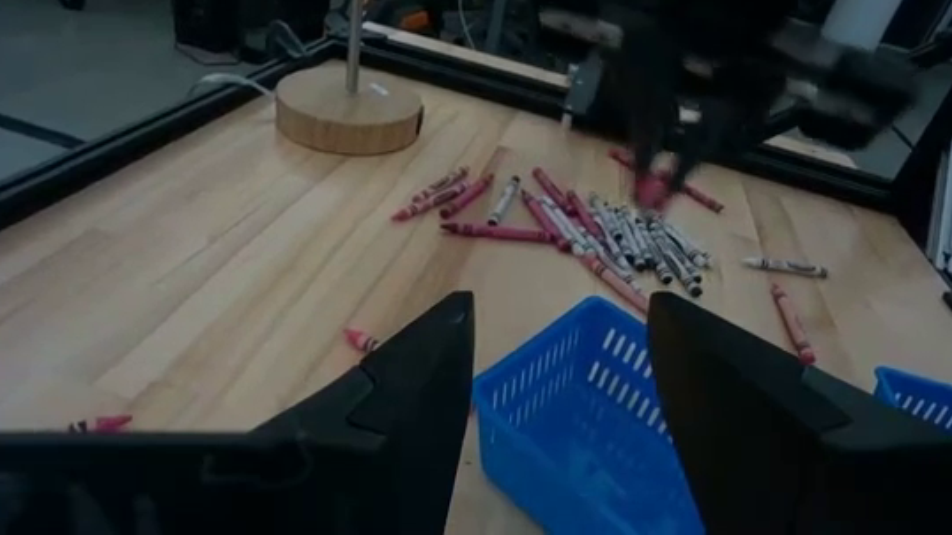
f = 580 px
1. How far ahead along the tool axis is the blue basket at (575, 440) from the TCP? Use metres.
0.156 metres
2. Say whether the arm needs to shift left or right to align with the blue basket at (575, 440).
Right
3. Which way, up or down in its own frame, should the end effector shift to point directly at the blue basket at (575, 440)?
Down
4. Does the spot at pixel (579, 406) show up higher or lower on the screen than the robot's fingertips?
Lower
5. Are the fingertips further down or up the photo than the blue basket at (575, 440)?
Up
